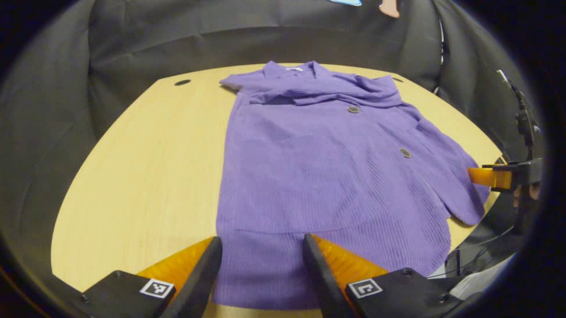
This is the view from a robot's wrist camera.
From this vantage point, how far off is the surface at (378, 62)?
A) 65.3 cm
B) 110.4 cm
C) 38.6 cm
A) 65.3 cm
Please estimate how far the surface at (172, 272) lies from the surface at (248, 160).
A) 29.0 cm
B) 18.0 cm
B) 18.0 cm
what depth is the surface at (172, 272) at
A) 7.5 cm
B) 10.9 cm
A) 7.5 cm
depth of the surface at (287, 201)
A) 19.2 cm
B) 7.5 cm
C) 12.0 cm
D) 30.7 cm
A) 19.2 cm
How far is the surface at (248, 160) from me, looking through this camera?
A) 23.8 cm
B) 39.9 cm
A) 23.8 cm
When you look at this photo, can you tell me which of the two, the surface at (334, 175) or the surface at (222, 62), is positioned farther away from the camera that took it?
A) the surface at (334, 175)
B) the surface at (222, 62)
B) the surface at (222, 62)
From the camera, how far is the surface at (382, 175)?
A) 46.5 cm
B) 98.2 cm
C) 22.0 cm
D) 10.4 cm
C) 22.0 cm
